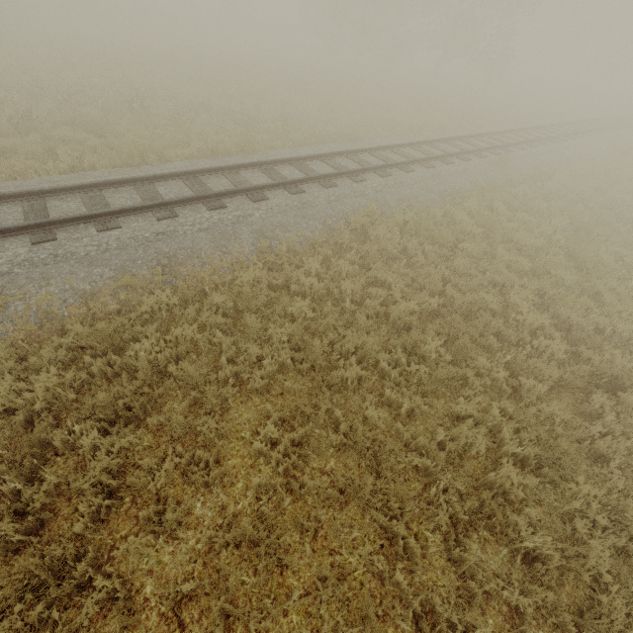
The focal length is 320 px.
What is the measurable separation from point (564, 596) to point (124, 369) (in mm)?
6794

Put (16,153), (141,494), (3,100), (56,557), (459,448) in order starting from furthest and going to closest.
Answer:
(3,100) → (16,153) → (459,448) → (141,494) → (56,557)

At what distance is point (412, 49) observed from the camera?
32.2 m

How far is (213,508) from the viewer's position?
403 cm

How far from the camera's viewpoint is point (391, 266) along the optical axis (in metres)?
8.24

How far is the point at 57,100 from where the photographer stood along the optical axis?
13.8 meters

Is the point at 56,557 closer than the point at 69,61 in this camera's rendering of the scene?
Yes

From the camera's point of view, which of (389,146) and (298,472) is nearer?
(298,472)

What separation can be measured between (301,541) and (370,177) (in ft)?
33.9

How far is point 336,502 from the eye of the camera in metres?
4.24

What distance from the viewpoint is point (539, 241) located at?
9133 millimetres

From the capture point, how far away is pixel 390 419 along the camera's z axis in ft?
17.0

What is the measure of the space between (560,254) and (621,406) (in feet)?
17.3

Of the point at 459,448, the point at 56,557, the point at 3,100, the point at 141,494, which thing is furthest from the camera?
the point at 3,100

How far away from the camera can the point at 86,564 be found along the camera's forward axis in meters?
3.33

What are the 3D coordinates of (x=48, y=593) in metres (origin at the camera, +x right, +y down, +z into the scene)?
(-2.76, 2.86, 3.26)

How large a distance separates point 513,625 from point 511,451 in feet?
6.54

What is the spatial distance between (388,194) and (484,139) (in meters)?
9.62

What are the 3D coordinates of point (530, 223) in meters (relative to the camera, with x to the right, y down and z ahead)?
(7.24, -3.16, 10.70)

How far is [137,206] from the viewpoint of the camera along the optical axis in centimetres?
725

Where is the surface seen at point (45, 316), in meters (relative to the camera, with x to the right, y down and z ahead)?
(-4.67, 0.01, 5.46)

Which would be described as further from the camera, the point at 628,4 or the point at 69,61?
the point at 628,4
